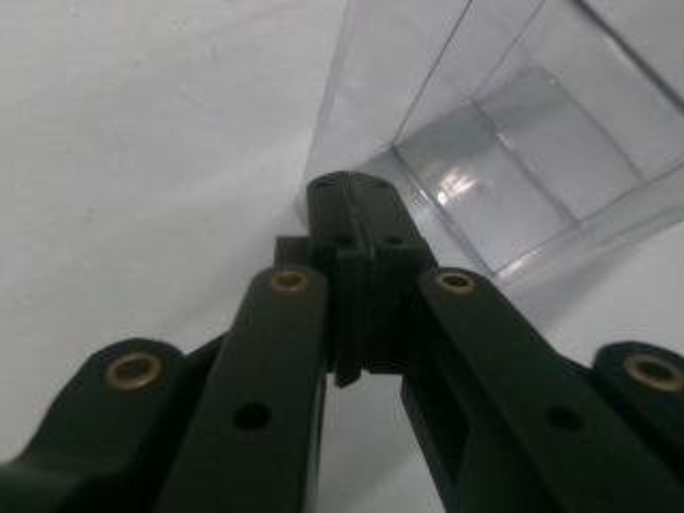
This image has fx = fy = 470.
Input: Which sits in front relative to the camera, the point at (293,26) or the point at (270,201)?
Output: point at (270,201)
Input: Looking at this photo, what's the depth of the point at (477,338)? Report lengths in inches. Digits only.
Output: 2.7
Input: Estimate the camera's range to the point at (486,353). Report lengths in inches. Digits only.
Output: 2.6
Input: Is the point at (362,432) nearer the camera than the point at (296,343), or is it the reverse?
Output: point at (296,343)
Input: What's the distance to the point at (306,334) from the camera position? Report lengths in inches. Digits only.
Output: 2.7
